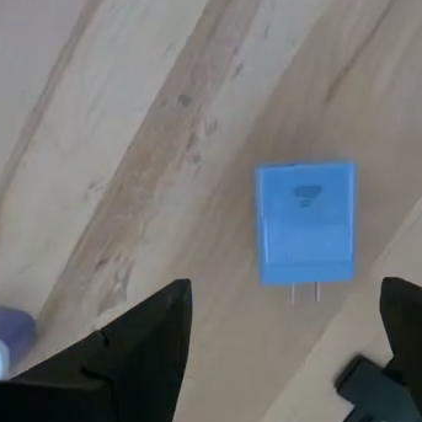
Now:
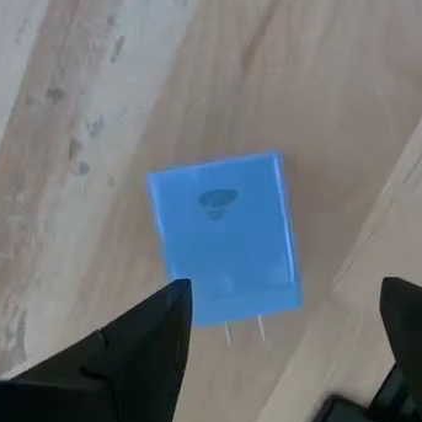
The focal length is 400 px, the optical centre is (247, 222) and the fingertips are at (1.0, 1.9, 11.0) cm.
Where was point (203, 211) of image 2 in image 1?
[295, 199]
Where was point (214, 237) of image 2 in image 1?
[300, 219]
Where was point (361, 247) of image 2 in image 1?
[396, 241]
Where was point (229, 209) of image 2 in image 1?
[314, 201]
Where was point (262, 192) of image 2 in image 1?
[340, 191]
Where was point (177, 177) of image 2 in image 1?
[281, 173]
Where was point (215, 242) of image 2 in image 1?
[300, 223]
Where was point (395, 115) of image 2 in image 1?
out of view
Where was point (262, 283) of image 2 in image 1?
[328, 257]
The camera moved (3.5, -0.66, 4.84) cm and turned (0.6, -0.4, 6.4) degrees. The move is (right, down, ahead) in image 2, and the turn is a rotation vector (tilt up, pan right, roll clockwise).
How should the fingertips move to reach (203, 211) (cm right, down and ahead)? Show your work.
Match in image 1: (295, 199)
Lens distortion: small
Corrected for the turn = (295, 199) rotated by (-0.6, 0.4, -6.4) degrees = (295, 198)
Shift in x = 295 - 203 = 92 px
Pixels from centre = 295 - 247 = 48 px
Depth = (focal length · move right - pixels from centre · move ahead) / shift = (400 · 3.5 - 48 · 4.84) / 92 = (1400 - 232.32) / 92 = 1167.68 / 92 = 12.7 cm
Right of the camera = (x - centre x) · depth / focal length = (203 - 247) · 12.7 / 400 = -1.4 cm
Down from the camera = (y - centre y) · depth / focal length = (211 - 222) · 12.7 / 400 = -0.3 cm
Offset = (right, down, depth) - fingertips = (-1.4, -0.3, 12.7) - (1.0, 1.9, 11.0) = (-2.4, -2.2, 1.7) cm
Between the fingers? no
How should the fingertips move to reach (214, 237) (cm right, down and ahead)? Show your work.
Match in image 1: (300, 219)
Lens distortion: small
Corrected for the turn = (300, 219) rotated by (-0.6, 0.4, -6.4) degrees = (302, 217)
Shift in x = 302 - 214 = 88 px
Pixels from centre = 302 - 247 = 55 px
Depth = (focal length · move right - pixels from centre · move ahead) / shift = (400 · 3.5 - 55 · 4.84) / 88 = (1400 - 266.2) / 88 = 1133.8 / 88 = 12.9 cm
Right of the camera = (x - centre x) · depth / focal length = (214 - 247) · 12.9 / 400 = -1.1 cm
Down from the camera = (y - centre y) · depth / focal length = (237 - 222) · 12.9 / 400 = 0.5 cm
Offset = (right, down, depth) - fingertips = (-1.1, 0.5, 12.9) - (1.0, 1.9, 11.0) = (-2.1, -1.4, 1.9) cm
Between the fingers? no
